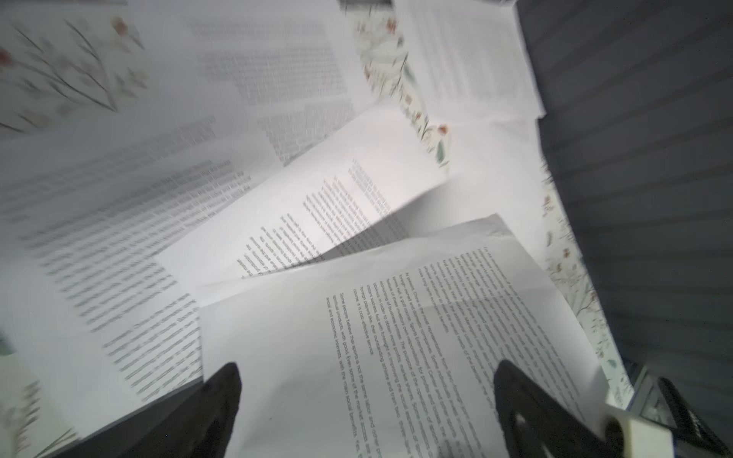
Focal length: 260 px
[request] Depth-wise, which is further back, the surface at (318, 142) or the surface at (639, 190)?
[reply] surface at (639, 190)
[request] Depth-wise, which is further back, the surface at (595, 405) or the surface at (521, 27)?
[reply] surface at (521, 27)
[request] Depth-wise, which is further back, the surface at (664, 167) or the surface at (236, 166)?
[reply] surface at (664, 167)
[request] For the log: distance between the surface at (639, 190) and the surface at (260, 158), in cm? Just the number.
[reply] 58.4
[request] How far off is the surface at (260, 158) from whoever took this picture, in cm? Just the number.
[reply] 24.4
